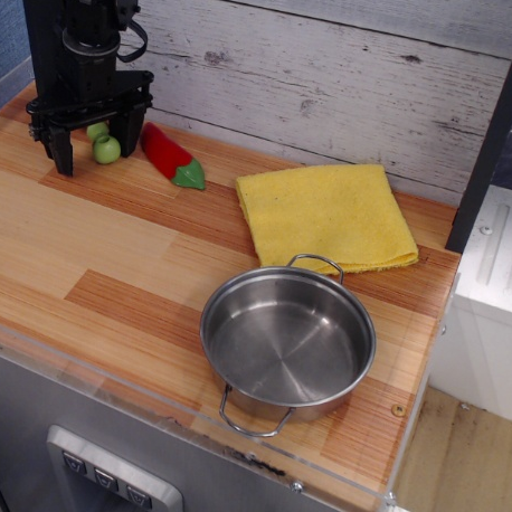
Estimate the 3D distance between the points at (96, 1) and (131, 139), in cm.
13.1
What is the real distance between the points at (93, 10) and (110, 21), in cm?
1.4
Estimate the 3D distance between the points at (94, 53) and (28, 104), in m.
0.065
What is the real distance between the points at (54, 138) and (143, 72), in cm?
8.9
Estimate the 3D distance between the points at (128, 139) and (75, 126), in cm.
4.8
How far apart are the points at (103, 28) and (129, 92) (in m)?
0.080
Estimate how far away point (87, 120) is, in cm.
51.8
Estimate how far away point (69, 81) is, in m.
0.498
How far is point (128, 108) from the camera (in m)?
0.525
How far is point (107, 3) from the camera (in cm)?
43.8
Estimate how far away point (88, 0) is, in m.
0.438
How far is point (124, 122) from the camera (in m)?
0.539
